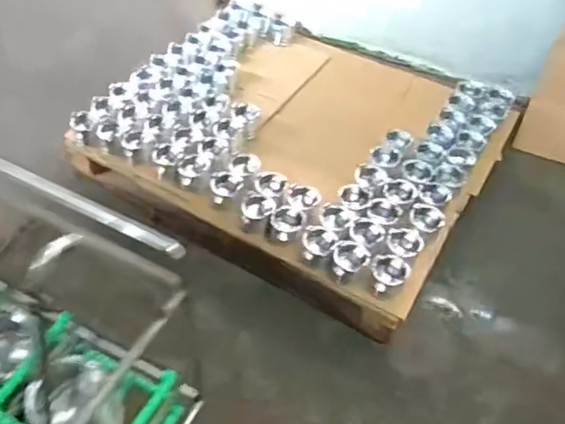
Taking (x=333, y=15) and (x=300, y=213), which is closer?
(x=300, y=213)

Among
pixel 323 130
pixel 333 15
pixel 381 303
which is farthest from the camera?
pixel 333 15

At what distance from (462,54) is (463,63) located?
1.47 inches

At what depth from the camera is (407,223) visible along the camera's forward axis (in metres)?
1.539

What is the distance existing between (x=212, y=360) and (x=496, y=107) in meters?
1.234

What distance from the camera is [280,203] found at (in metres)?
1.539

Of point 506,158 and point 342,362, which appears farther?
point 506,158

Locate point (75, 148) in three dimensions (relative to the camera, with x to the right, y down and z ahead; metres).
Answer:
(-0.659, -0.204, 1.705)

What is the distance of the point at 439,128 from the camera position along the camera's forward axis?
70.44 inches

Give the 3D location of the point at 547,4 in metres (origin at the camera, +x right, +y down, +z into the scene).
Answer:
(0.934, -0.733, 1.974)

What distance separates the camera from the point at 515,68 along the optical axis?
2.103 metres

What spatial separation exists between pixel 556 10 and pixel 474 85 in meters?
0.395

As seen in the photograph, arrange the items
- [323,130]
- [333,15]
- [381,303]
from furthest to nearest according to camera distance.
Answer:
[333,15] > [323,130] > [381,303]

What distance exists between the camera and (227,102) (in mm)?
1784

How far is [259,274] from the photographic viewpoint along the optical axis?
160.9cm

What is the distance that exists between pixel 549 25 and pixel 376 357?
1.349m

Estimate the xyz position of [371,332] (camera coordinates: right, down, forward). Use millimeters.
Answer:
(236, 320, 1463)

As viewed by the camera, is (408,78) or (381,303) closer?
(381,303)

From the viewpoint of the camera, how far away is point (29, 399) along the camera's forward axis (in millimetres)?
603

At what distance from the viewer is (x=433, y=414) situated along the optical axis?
1.432 meters

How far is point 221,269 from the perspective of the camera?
1.622m

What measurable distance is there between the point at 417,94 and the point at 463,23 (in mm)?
480

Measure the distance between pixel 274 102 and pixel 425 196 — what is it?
65.8 centimetres
